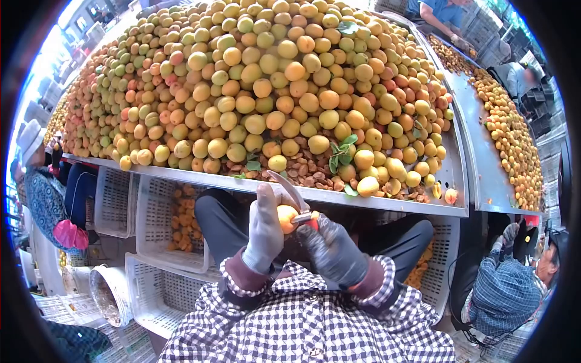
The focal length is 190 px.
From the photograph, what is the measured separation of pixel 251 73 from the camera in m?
0.361

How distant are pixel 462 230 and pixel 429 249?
7.63 inches

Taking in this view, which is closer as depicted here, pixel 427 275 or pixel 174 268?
pixel 174 268

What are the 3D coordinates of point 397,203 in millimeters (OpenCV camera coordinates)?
(249, 45, 378)

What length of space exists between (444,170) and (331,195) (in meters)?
0.443

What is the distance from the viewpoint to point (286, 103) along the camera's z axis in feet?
1.290

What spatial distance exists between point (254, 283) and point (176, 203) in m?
0.777

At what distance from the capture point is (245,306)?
0.852 feet

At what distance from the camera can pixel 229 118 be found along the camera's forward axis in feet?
1.240

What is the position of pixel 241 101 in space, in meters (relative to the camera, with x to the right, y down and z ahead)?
(-0.107, -0.184, 0.376)

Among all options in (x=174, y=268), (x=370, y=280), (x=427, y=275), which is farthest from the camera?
(x=427, y=275)

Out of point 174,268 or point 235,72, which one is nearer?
point 235,72

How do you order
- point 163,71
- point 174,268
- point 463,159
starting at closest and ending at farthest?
point 163,71, point 463,159, point 174,268

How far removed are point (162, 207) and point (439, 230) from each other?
4.419 ft

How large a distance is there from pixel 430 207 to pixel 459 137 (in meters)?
0.326

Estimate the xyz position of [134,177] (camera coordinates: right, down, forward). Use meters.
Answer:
(-0.705, -0.032, 0.627)

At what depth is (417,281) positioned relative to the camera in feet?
2.209

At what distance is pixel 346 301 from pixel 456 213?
414mm

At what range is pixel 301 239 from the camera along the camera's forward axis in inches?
9.20

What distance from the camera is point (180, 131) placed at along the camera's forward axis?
40.5 cm

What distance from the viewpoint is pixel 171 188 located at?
815 millimetres

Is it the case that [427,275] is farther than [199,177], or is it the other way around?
[427,275]

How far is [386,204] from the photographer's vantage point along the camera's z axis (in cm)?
38.0
